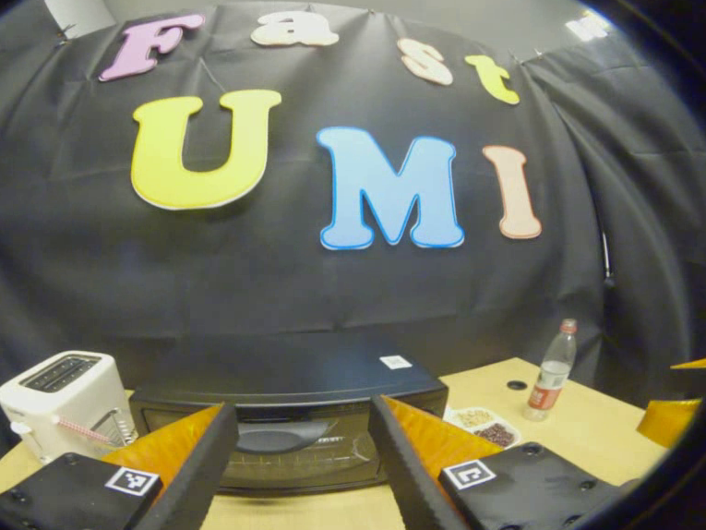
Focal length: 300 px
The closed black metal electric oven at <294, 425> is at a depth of 24.8 cm.
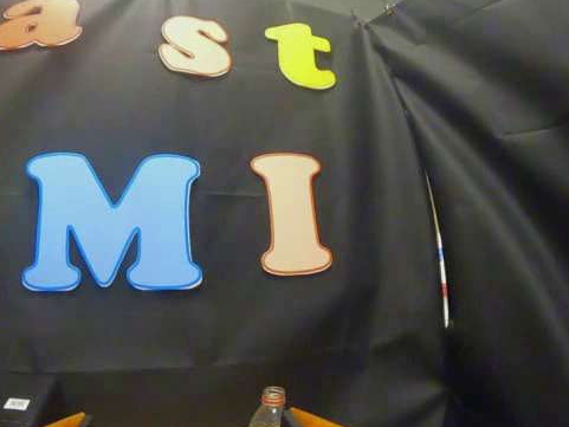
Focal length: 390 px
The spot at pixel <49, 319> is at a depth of 51.4 cm.
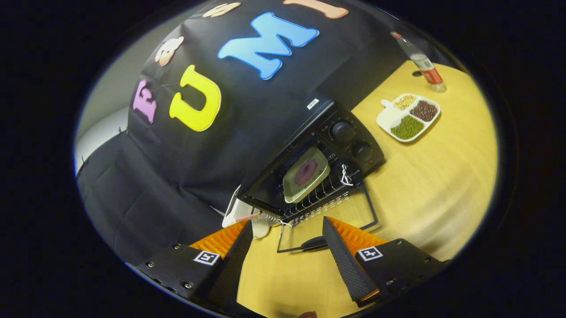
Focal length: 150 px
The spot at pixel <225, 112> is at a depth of 51.0 cm.
